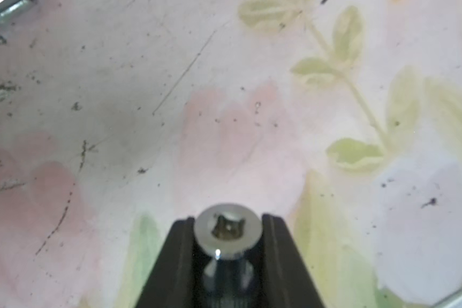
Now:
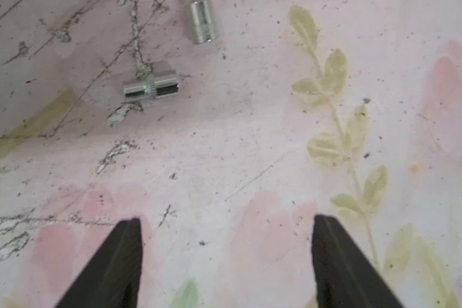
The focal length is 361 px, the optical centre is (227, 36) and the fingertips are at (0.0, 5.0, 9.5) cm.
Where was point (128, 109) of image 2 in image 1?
out of view
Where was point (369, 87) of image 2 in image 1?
out of view
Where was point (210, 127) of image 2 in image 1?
[101, 33]
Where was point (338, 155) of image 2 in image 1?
[285, 12]
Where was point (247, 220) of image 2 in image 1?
[189, 128]
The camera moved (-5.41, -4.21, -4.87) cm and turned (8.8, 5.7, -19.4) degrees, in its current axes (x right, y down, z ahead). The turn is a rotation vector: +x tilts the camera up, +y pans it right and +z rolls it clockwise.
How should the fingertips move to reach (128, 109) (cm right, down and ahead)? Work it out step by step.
Match in image 1: out of view, so can't triangulate
Depth ≈ 17.4 cm
Right of the camera ≈ -4.8 cm
Down from the camera ≈ 3.3 cm
From the fingertips = (right, down, depth) - fingertips = (-4.8, 3.3, 17.4) - (0.0, 5.0, 9.5) = (-4.8, -1.7, 7.9) cm
Between the fingers? no
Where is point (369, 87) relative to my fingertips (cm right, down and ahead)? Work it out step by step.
Match in image 1: out of view, so can't triangulate
Depth ≈ 20.4 cm
Right of the camera ≈ 8.1 cm
Down from the camera ≈ 2.7 cm
From the fingertips = (right, down, depth) - fingertips = (8.1, 2.7, 20.4) - (0.0, 5.0, 9.5) = (8.1, -2.3, 10.9) cm
Between the fingers? no
